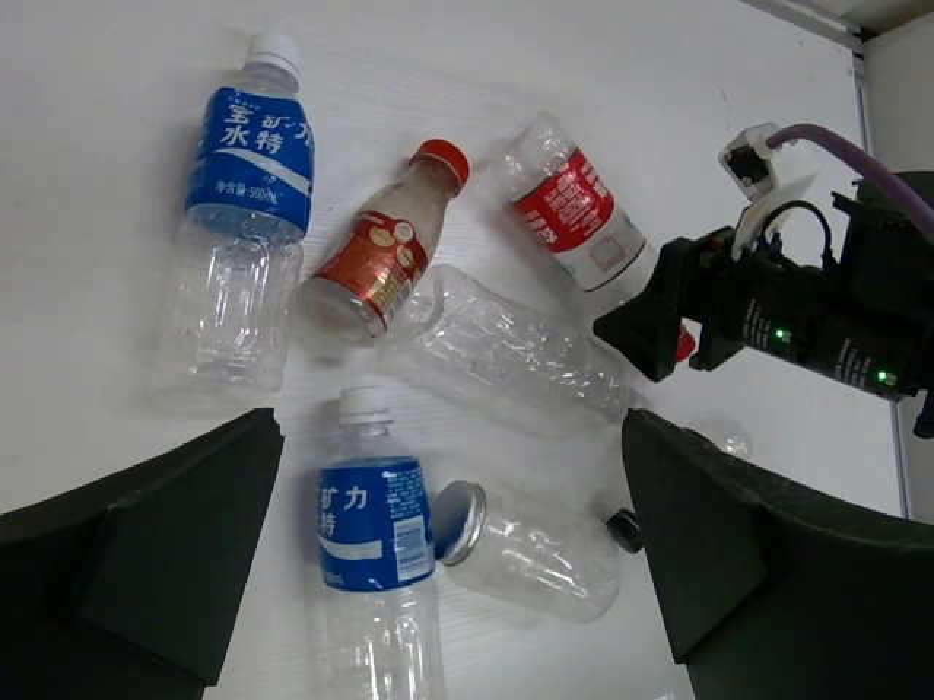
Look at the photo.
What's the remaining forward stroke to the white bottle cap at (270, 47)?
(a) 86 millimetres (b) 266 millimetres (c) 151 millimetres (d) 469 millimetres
(b) 266 millimetres
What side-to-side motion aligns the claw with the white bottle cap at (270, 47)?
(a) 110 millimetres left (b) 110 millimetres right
(a) 110 millimetres left
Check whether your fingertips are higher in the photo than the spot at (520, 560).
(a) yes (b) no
(a) yes
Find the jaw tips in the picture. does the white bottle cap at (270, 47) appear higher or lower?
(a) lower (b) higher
(b) higher
